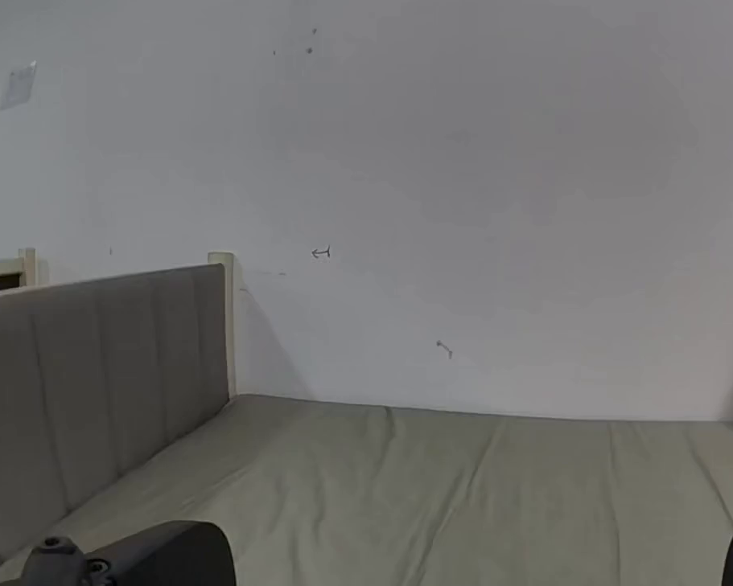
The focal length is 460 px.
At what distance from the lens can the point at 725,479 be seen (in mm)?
667

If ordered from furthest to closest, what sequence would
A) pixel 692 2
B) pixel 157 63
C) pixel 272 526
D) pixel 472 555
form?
pixel 157 63
pixel 692 2
pixel 272 526
pixel 472 555

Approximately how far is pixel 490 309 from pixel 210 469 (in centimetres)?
73.7

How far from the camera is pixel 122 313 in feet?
2.61

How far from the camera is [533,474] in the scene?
78.7 centimetres

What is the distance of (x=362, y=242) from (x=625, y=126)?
2.402 ft

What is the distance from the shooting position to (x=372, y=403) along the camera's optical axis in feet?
3.93

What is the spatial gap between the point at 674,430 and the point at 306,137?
1223 mm

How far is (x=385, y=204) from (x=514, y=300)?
0.40 m

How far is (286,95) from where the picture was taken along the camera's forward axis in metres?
1.16

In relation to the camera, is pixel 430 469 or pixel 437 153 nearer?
pixel 430 469

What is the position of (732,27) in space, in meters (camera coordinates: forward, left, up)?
(0.843, -0.952, 0.778)

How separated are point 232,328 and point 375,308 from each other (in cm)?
40.7

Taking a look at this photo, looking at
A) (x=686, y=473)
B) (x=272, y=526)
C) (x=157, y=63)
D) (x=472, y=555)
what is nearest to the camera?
(x=472, y=555)

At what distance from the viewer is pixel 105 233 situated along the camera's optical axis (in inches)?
52.45

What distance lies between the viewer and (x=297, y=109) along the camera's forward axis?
3.807 feet

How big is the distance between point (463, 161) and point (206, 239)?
2.383 feet

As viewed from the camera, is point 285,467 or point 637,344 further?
point 637,344

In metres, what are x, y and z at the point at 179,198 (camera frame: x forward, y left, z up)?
(1.260, 0.549, 0.268)

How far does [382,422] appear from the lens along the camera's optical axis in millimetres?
1058

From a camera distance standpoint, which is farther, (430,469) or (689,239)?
(689,239)

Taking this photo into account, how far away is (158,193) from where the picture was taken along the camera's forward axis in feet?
4.18

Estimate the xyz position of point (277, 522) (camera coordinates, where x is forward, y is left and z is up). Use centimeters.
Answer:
(64.9, 15.1, -34.7)
